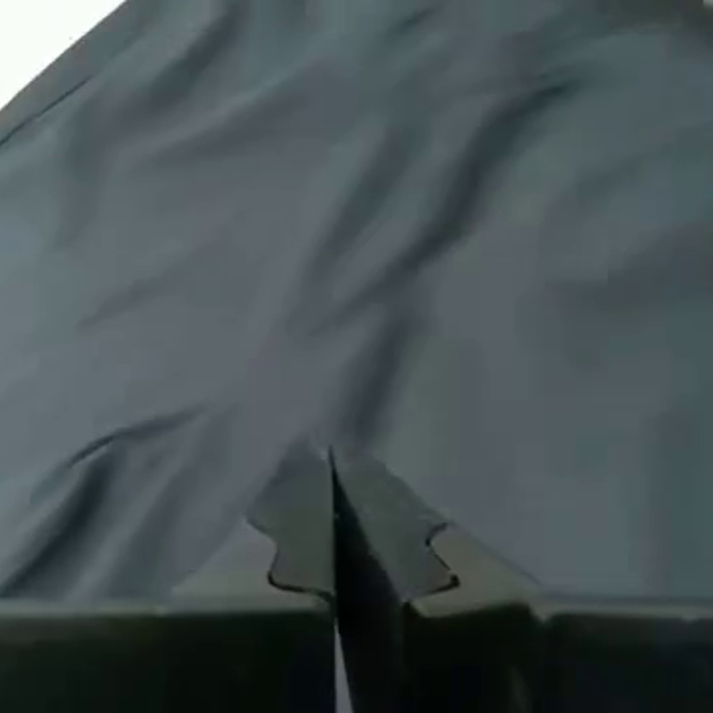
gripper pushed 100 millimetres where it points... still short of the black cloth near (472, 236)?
yes
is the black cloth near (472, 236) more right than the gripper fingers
yes
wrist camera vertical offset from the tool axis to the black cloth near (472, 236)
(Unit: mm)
up: 8 millimetres
